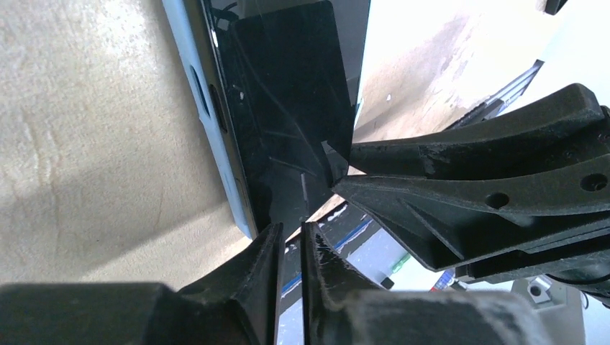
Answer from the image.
Question: From the camera, how far is the spot at pixel [52, 113]? Give it in mm.
Answer: 76 millimeters

Question: Check whether the spot at pixel [474, 132] lies at a greater depth than the spot at pixel [31, 108].
Answer: Yep

Question: What's the z-distance of the spot at pixel [450, 259] from the camera? Give it in mm.
Answer: 172 millimeters

Question: I want to know how far the spot at pixel [62, 209] is from the camera. Give it in mm.
Answer: 92 millimeters

